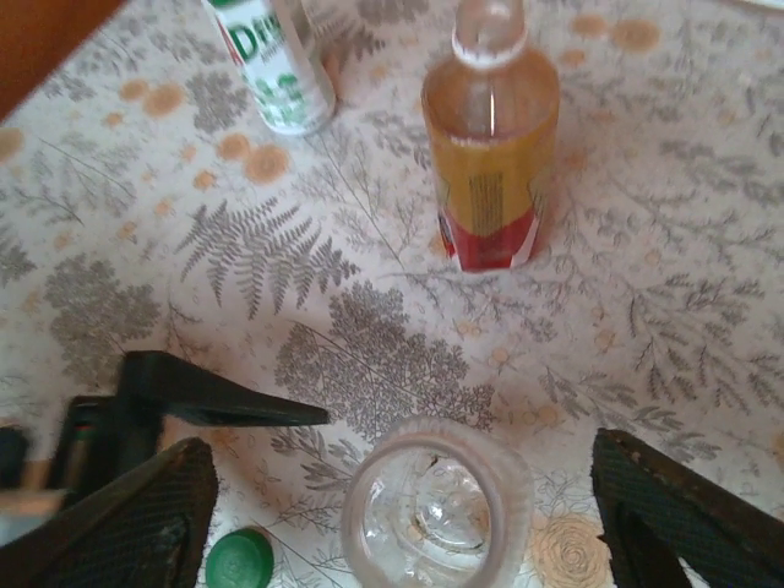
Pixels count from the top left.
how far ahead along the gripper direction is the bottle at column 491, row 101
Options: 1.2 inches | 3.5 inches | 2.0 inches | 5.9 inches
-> 5.9 inches
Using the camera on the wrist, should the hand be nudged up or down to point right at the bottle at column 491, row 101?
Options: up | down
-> up
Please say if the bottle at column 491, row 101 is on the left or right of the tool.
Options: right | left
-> right
